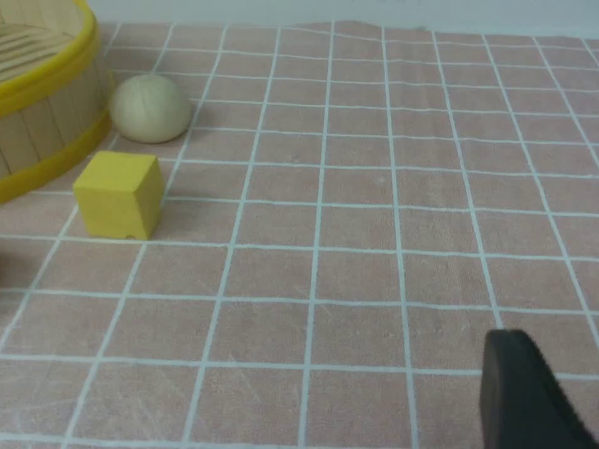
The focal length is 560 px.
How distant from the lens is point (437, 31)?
1.844 ft

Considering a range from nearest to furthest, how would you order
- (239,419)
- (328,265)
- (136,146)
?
1. (239,419)
2. (328,265)
3. (136,146)

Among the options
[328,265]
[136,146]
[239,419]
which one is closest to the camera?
[239,419]

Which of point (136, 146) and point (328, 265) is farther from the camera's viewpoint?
point (136, 146)

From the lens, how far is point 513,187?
1.204 feet

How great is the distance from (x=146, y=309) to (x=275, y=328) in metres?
0.068

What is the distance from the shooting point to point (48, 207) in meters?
0.359

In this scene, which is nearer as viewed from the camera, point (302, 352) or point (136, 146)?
point (302, 352)

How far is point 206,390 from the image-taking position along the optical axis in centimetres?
25.9

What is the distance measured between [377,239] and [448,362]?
0.091 metres

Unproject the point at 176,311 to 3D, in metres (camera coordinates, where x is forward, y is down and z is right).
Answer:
(0.295, 0.045, -0.063)

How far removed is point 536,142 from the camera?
40.7cm

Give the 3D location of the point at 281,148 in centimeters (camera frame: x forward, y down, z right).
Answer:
(40.6, -5.5, -1.3)

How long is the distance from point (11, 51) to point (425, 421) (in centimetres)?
40.5

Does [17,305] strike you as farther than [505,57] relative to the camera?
No

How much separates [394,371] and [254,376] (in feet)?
0.215

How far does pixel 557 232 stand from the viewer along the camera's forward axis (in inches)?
13.14

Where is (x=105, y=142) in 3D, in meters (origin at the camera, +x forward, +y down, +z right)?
(0.414, -0.058, -0.138)

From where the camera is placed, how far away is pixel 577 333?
0.277m

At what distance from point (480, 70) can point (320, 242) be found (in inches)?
10.49

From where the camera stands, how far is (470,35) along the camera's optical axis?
552mm

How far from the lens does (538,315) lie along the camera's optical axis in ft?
0.939

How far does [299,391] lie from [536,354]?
0.172m
